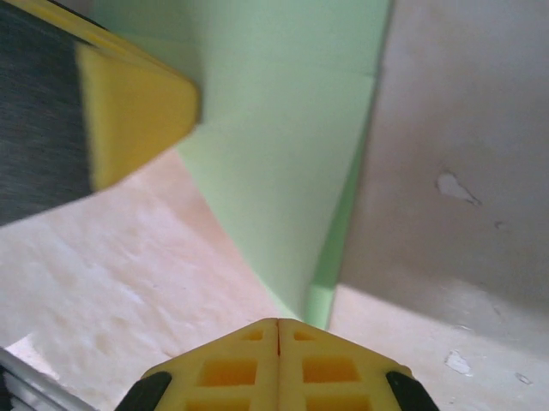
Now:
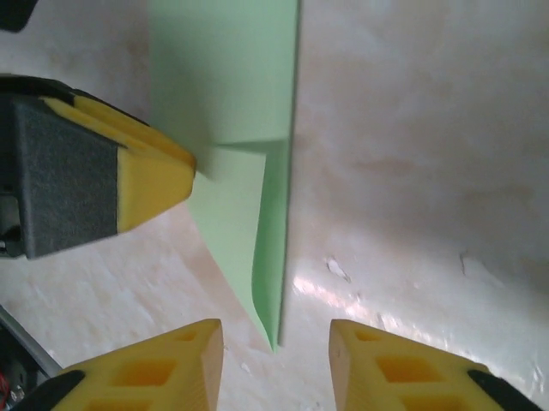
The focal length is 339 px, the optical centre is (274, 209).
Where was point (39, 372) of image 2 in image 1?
[4, 373]
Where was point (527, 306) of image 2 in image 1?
out of view
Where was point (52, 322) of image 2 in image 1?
[4, 316]
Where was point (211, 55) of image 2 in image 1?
out of view
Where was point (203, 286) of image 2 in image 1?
[213, 246]
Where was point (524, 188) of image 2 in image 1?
out of view
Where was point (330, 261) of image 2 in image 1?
[442, 177]
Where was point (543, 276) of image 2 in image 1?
out of view
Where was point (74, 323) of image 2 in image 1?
[33, 314]
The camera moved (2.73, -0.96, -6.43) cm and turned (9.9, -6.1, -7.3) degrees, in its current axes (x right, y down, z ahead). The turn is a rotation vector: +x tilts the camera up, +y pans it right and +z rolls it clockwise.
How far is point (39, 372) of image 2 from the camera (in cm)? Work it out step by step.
Same point in image 1: (4, 373)
Lens distortion: small
Without the rotation = (4, 373) rotated by (-9.9, 6.1, 7.3) degrees = (16, 399)
Parallax in y = 399 − 372 = 27 px
Pixels from centre = 399 − 209 = 190 px
Depth = (focal length × move down − pixels from centre × move ahead) / parallax = (339 × (-0.96) − 190 × (-6.43)) / 27 = (-325.44 − (-1221.7)) / 27 = 896.26 / 27 = 33.2 cm
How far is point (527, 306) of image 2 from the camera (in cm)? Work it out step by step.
Same point in image 1: out of view, so can't triangulate
Depth ≈ 10.8 cm
